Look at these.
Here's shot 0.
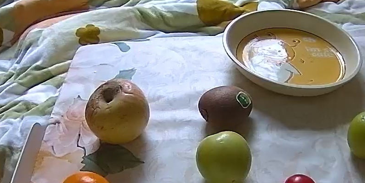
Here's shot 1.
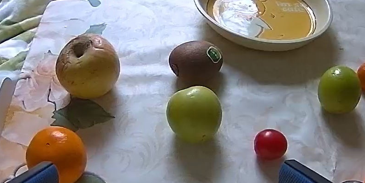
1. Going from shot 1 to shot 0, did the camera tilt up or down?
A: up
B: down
A
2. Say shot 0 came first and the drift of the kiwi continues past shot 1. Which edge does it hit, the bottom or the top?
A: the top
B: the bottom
A
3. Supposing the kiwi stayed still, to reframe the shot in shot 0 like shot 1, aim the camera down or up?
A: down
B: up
A
